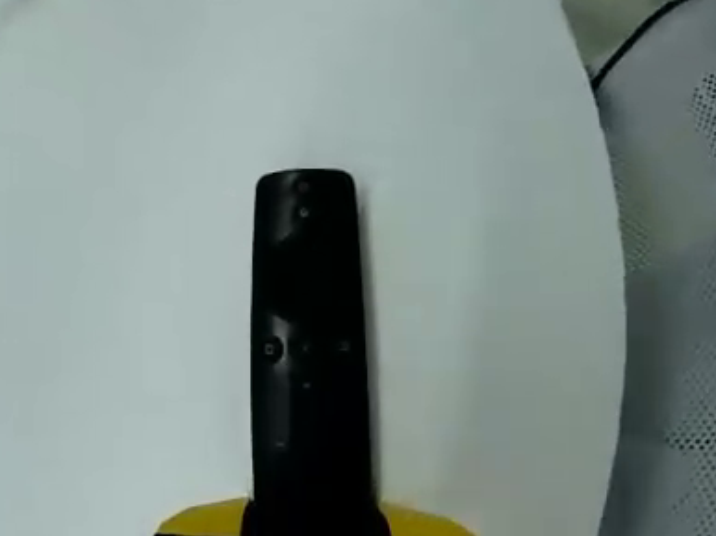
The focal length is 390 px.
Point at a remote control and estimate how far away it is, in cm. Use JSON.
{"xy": [306, 370], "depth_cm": 11.3}
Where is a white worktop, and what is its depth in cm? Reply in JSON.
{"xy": [80, 295], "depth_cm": 14.8}
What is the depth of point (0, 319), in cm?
14.7
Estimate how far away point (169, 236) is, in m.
0.15
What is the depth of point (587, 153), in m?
0.16
